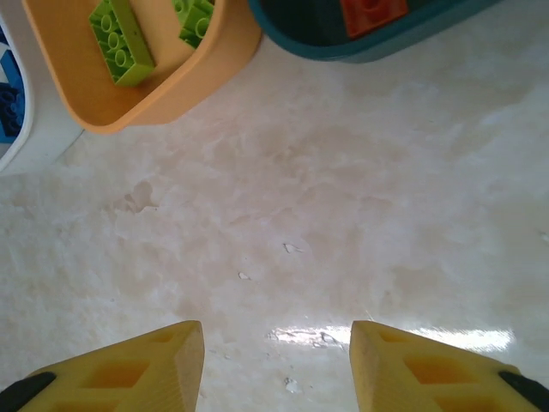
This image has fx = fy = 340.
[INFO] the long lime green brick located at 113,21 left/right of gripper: left
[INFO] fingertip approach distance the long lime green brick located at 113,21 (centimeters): 24.4
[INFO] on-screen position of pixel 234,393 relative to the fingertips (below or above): below
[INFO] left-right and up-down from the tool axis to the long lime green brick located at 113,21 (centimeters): 13.1 left and 9.2 up
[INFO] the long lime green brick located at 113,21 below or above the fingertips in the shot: above
